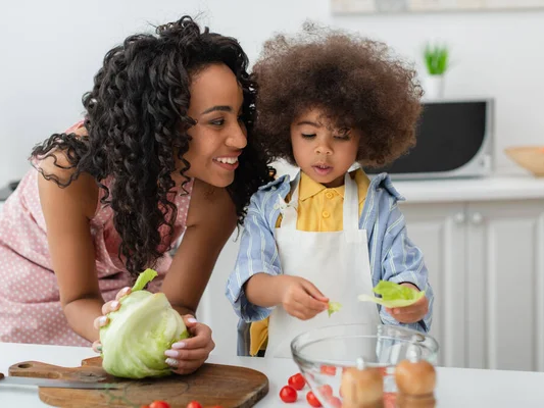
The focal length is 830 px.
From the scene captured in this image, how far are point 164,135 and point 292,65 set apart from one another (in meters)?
0.27

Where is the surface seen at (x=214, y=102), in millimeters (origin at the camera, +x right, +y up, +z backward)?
(-100, 178, -1448)

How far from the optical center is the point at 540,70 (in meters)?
3.06

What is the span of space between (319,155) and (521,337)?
5.29ft

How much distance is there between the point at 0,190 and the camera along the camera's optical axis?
2.87m

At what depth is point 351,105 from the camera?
1451 millimetres

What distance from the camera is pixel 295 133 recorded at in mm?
1475

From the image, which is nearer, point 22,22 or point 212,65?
point 212,65

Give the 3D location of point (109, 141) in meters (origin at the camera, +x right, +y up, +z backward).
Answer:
(-0.29, 0.11, -1.48)

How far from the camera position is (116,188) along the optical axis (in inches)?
59.5

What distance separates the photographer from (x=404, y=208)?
8.64 feet

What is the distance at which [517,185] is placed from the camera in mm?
2682

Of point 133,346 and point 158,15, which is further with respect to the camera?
point 158,15

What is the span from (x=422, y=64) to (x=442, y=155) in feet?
1.43

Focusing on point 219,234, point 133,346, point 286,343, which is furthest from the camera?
point 219,234

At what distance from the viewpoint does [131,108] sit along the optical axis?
4.74 feet

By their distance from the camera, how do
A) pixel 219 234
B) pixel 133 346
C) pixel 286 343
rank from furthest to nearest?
1. pixel 219 234
2. pixel 286 343
3. pixel 133 346

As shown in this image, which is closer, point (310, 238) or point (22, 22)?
point (310, 238)

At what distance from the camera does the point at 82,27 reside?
9.84ft

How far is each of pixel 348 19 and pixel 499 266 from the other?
103cm

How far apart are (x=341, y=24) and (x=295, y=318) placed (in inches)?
70.4

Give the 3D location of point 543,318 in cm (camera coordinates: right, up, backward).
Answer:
(90, -38, -274)

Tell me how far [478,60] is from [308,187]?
174 cm
